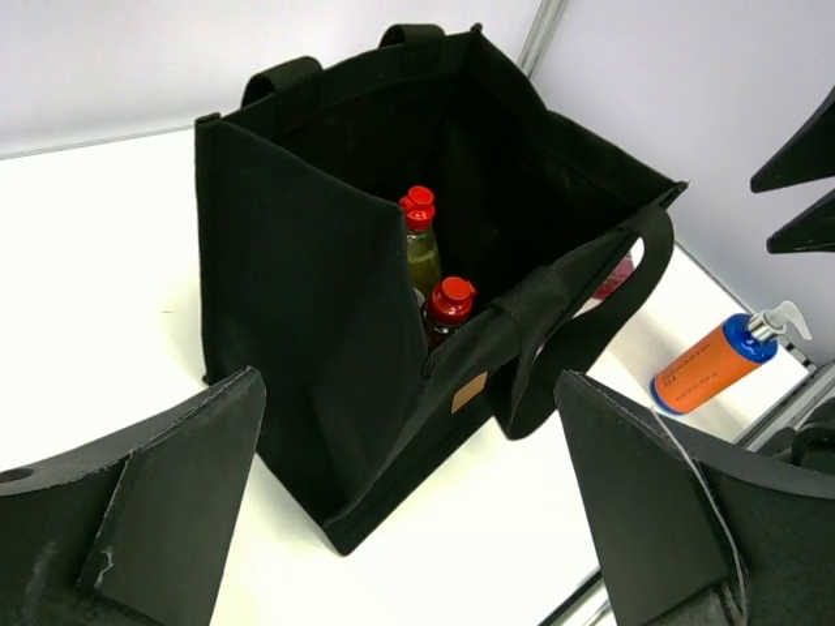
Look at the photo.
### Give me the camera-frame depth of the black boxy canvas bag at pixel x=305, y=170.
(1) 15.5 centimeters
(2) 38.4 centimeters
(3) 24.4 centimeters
3

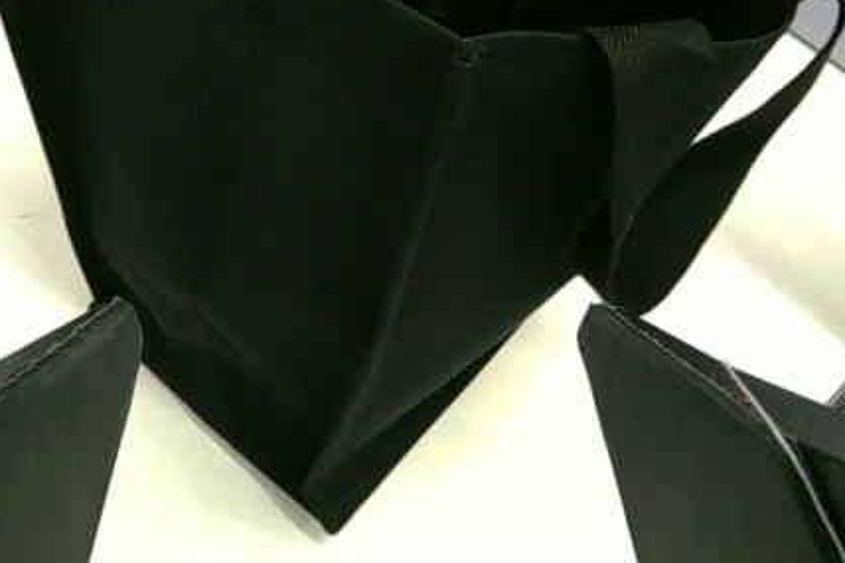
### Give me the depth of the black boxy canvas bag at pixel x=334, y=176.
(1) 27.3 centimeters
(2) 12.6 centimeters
1

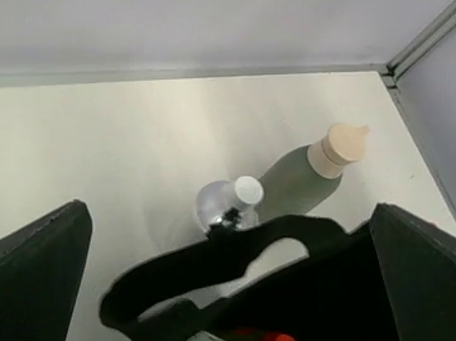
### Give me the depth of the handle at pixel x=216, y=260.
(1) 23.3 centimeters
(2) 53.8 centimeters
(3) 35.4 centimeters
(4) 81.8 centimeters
3

